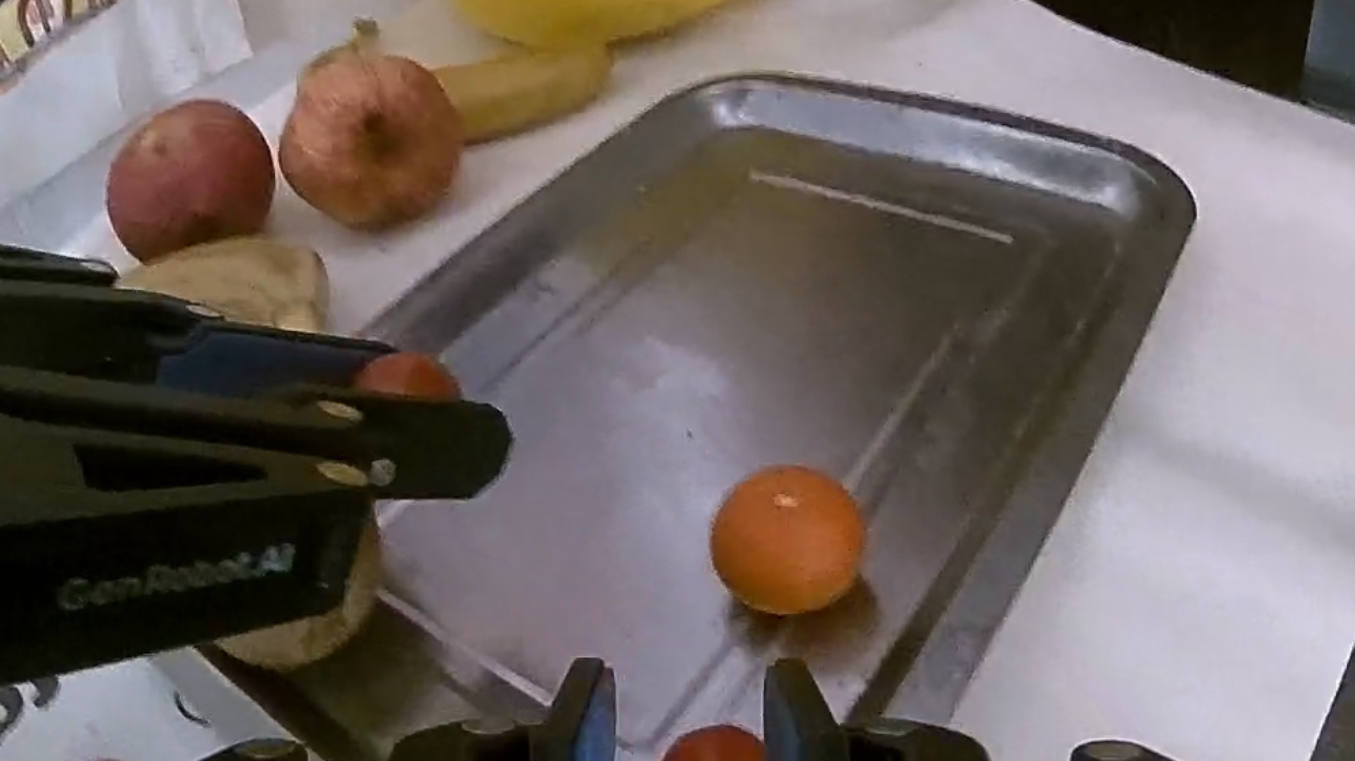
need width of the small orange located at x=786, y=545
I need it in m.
Just about 0.033 m.

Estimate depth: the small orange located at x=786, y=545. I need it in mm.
The camera is 213 mm from the small orange located at x=786, y=545.

